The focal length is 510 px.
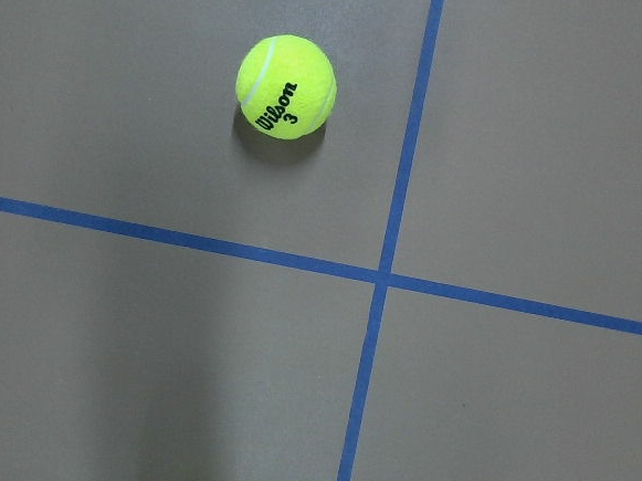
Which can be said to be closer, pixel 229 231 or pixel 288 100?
pixel 288 100

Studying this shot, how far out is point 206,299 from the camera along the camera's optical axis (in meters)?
0.379

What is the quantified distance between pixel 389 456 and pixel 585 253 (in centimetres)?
22.0

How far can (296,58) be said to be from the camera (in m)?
0.323

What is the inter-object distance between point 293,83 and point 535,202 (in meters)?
0.213

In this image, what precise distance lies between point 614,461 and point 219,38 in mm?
450

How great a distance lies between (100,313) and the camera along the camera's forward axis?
14.64 inches

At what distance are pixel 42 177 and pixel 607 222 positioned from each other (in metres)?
0.432

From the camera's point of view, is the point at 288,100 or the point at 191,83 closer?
the point at 288,100

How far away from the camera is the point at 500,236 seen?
399 mm

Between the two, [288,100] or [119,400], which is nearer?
[288,100]

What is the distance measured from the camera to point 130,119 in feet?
1.228

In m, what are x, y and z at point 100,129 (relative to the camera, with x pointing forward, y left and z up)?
(0.372, 0.161, 0.081)

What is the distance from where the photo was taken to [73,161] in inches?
14.58

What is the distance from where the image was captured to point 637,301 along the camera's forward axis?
40.9cm

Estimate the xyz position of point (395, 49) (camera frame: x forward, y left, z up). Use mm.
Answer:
(391, -57, 147)

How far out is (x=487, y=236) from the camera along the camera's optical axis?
39.8 cm

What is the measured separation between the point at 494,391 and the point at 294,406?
15.4 centimetres

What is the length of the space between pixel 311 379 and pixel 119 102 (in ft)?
0.816

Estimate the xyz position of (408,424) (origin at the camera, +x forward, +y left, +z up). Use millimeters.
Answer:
(391, -66, -139)

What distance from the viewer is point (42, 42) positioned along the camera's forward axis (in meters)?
0.368
